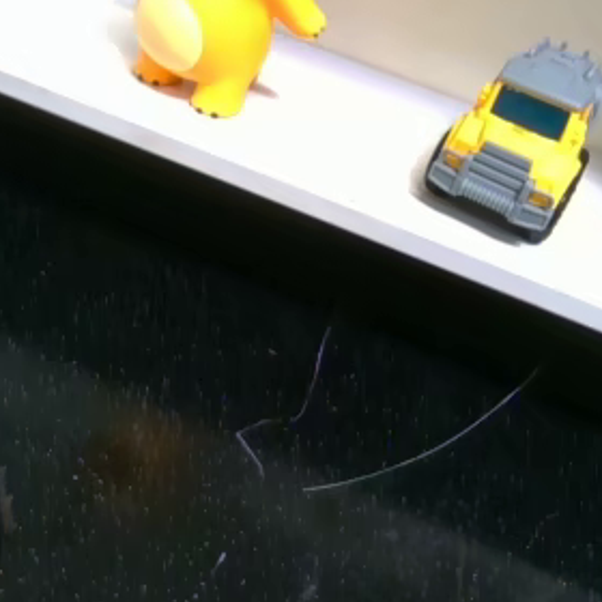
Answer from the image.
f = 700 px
Input: Taking error as where the robot ended minus where it should be, in image x increasing rightward: if it should be at the orange toy but ended at the yellow truck, is the error negative or positive?
Output: positive
Input: Suppose someone at the camera is told the orange toy is rightward of the yellow truck. Were they told the truth?
Output: no
Input: Compared with the orange toy, does the yellow truck have more room between it and the photo's top edge?
Output: yes
